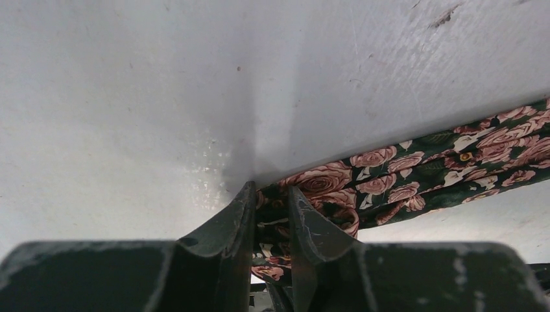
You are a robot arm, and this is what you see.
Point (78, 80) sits 9.6 centimeters from the camera.
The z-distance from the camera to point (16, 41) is 8.4 centimeters.
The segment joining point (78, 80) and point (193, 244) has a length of 7.3 centimeters.
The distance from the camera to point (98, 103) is 10.4 centimeters.
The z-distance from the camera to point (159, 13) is 8.5 centimeters.
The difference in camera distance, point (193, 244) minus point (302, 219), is -2.2 centimeters.
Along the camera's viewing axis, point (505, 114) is 13.6 centimeters out.
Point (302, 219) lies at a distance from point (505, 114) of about 12.0 centimeters.
